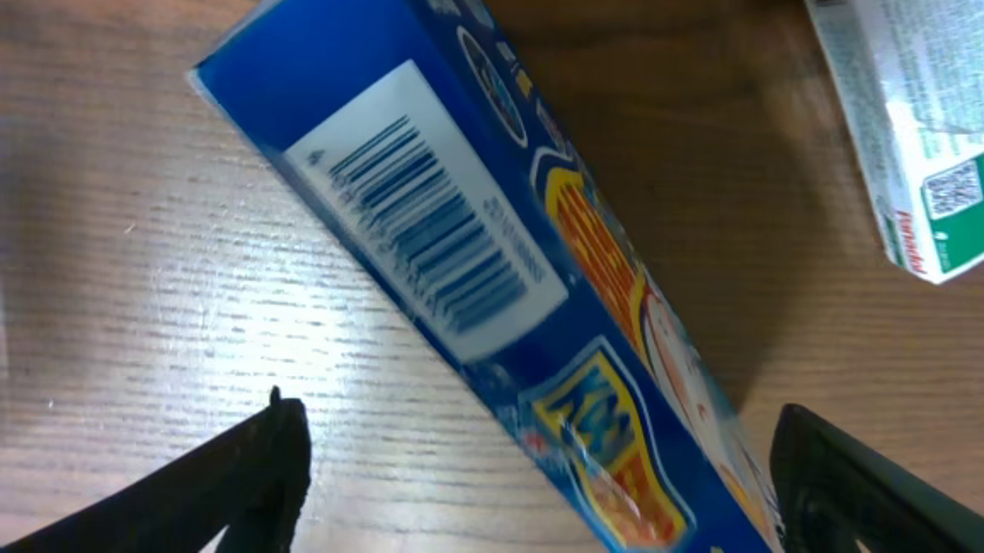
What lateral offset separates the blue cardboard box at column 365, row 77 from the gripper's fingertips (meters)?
0.019 meters to the left.

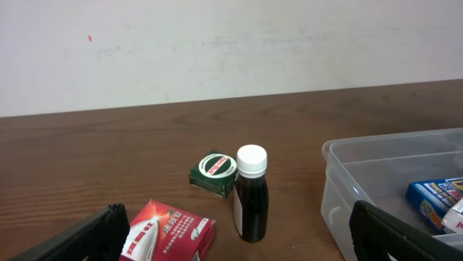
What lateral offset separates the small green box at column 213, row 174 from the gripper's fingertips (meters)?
0.029 meters to the left.

